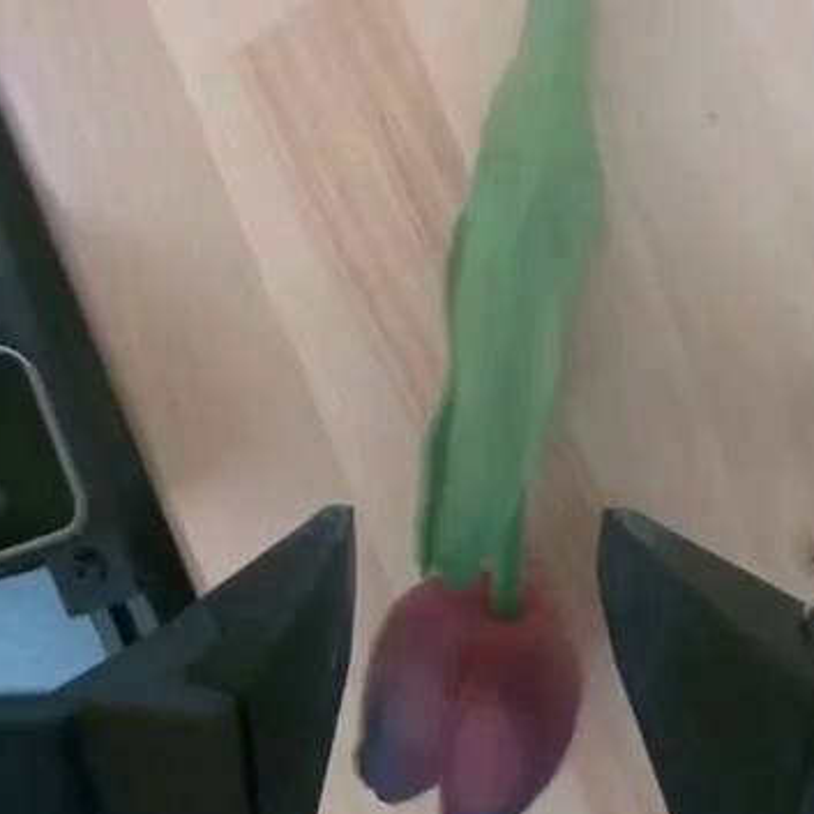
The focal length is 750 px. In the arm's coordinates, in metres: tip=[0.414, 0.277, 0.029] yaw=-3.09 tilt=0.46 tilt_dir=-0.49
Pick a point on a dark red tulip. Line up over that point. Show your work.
Dark red tulip: at (476, 672)
Spot straight below the gripper: (499, 518)
Gap right in the picture ≈ 0.000 m
Gap up in the picture ≈ -0.021 m
Picture right, in the arm's axes = (cos(yaw), sin(yaw)) = (cos(-3.09), sin(-3.09)) = (-0.999, -0.052)
Picture up, in the arm's axes = (-sin(yaw), cos(yaw)) = (0.052, -0.999)
Move = gap right × picture right + gap up × picture up = 0.000 × (-0.999, -0.052) + (-0.021) × (0.052, -0.999) = (-0.001, 0.021) m
New position = tip + move = (0.414, 0.277) + (-0.001, 0.021) = (0.413, 0.298) m
Distance to move = √((-0.001)² + 0.021²) = 0.021 m
Already lined up (within 0.02 m)? 0.021 ≥ 0.02, so no
